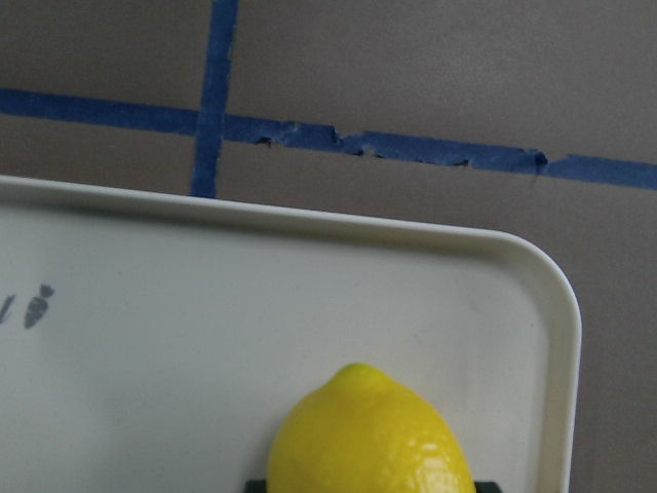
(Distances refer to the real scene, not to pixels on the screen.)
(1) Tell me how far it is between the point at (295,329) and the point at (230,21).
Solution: roughly 12.1 centimetres
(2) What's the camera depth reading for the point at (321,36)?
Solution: roughly 18.4 centimetres
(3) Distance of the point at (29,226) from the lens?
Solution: roughly 17.6 centimetres
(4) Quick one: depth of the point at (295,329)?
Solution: roughly 17.6 centimetres
